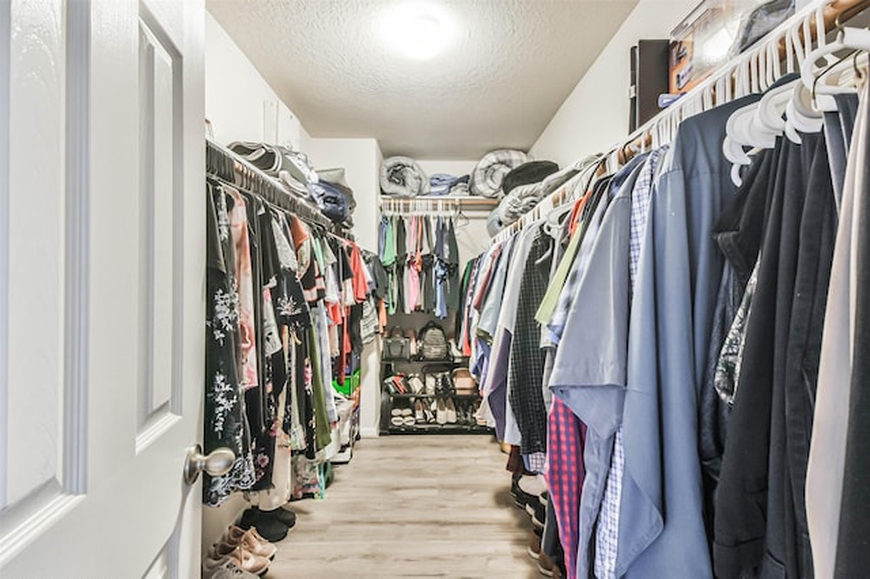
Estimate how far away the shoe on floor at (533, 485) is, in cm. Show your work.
Endpoints: (518, 485), (546, 485)
Physical size ~ 12.4 cm
Apparent size = 546 - 518 = 28 px
Focal length ~ 400 px
Depth = focal length * physical size / apparent size = 400 * 12.4 / 28 = 177.1 cm
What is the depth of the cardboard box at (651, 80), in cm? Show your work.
Endpoints: (642, 39), (640, 126)
Physical size ~ 31.3 cm
Apparent size = sqrt((642 - 640)**2 + (126 - 39)**2) = 87 px
Depth = focal length * physical size / apparent size = 400 * 31.3 / 87 = 143.9 cm
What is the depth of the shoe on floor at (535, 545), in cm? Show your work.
Endpoints: (537, 528), (534, 559)
Physical size ~ 13.9 cm
Apparent size = sqrt((537 - 534)**2 + (559 - 528)**2) = 31 px
Depth = focal length * physical size / apparent size = 400 * 13.9 / 31 = 179.4 cm
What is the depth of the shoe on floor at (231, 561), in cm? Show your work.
Endpoints: (202, 563), (269, 562)
Physical size ~ 26.8 cm
Apparent size = sqrt((269 - 202)**2 + (563 - 562)**2) = 67 px
Depth = focal length * physical size / apparent size = 400 * 26.8 / 67 = 160.0 cm
